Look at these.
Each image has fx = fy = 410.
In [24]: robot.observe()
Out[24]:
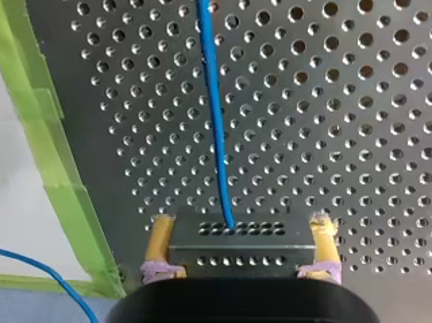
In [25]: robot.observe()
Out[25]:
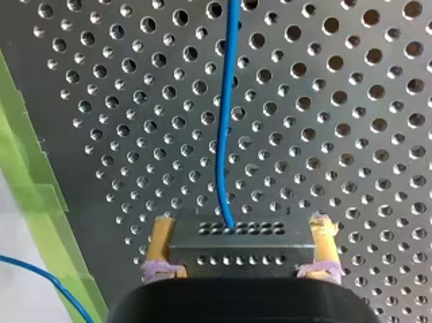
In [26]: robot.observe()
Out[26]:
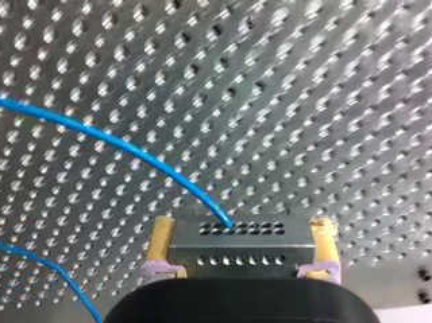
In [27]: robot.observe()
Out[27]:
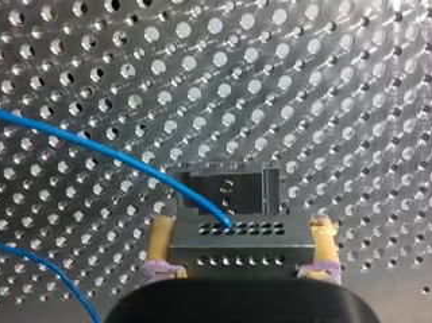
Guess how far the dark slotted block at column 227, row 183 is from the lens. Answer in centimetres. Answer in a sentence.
The estimated depth of the dark slotted block at column 227, row 183 from the camera is 16.4 centimeters.

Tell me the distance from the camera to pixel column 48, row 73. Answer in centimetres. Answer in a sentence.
The estimated depth of pixel column 48, row 73 from the camera is 27.1 centimeters.

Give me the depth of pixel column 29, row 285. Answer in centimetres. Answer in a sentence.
As far as I can tell, pixel column 29, row 285 is 33.6 centimeters from the camera.

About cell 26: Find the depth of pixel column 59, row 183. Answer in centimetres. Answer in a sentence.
Seen from the camera, pixel column 59, row 183 lies at a depth of 32.1 centimeters.

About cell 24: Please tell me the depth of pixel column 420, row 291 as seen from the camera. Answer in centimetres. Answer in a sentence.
The distance between the lens and pixel column 420, row 291 is 33.2 centimeters.

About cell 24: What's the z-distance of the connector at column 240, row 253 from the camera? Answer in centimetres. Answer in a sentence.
The z-distance from the camera to the connector at column 240, row 253 is 11.4 centimeters.

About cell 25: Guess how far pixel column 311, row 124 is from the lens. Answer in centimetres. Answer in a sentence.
The estimated depth of pixel column 311, row 124 from the camera is 24.2 centimeters.

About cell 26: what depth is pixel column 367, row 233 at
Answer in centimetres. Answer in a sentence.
The distance between the lens and pixel column 367, row 233 is 32.1 centimeters.

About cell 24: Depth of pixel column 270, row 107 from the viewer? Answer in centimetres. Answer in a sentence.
The distance between the camera and pixel column 270, row 107 comes out to 28.3 centimeters.

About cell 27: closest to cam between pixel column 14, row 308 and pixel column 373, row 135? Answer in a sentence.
Of the two, pixel column 14, row 308 and pixel column 373, row 135, the one nearest the camera is pixel column 373, row 135.

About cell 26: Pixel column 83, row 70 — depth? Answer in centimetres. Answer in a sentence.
Seen from the camera, pixel column 83, row 70 lies at a depth of 27.0 centimeters.

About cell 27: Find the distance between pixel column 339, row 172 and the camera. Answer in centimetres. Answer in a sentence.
From the lens, pixel column 339, row 172 is about 28.4 centimeters away.

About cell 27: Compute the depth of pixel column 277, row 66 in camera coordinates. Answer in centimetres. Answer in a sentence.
Seen from the camera, pixel column 277, row 66 lies at a depth of 26.0 centimeters.

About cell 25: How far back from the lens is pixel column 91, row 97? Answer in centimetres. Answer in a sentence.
The z-distance from the camera to pixel column 91, row 97 is 26.8 centimeters.

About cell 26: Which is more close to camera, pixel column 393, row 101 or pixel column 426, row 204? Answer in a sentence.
Between pixel column 393, row 101 and pixel column 426, row 204, the lens is nearest to pixel column 393, row 101.

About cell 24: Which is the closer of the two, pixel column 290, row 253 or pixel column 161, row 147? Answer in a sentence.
Pixel column 290, row 253 and pixel column 161, row 147 differ in depth, and the closer of them is pixel column 290, row 253.

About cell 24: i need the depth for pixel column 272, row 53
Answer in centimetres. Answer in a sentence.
The camera sees pixel column 272, row 53 at a depth of 26.5 centimeters.

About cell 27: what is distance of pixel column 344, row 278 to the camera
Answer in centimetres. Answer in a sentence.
The range from the camera to pixel column 344, row 278 is 31.3 centimeters.

